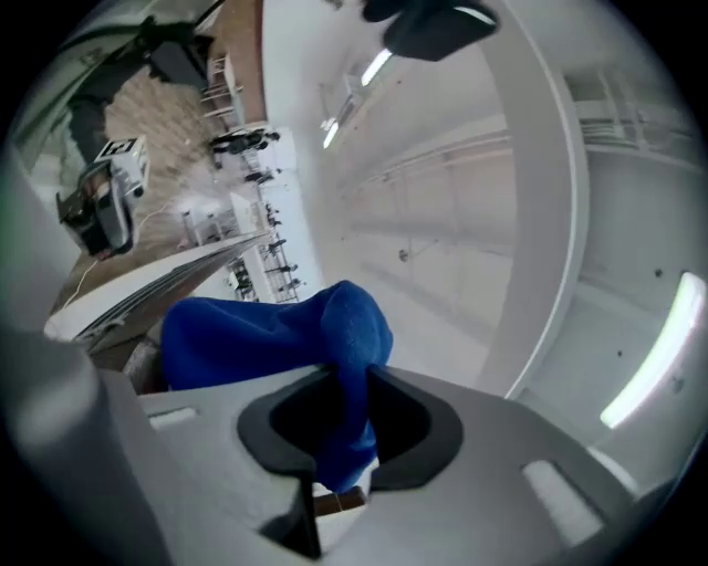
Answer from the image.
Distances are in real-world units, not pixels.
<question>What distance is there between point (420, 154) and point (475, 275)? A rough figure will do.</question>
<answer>That's roughly 2.0 metres.</answer>
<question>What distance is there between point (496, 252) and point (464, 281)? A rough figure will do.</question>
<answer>That's roughly 0.7 metres.</answer>
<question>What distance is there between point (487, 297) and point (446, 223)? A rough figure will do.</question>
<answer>That's roughly 1.3 metres.</answer>
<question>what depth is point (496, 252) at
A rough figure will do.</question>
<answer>It's about 1.7 metres away.</answer>
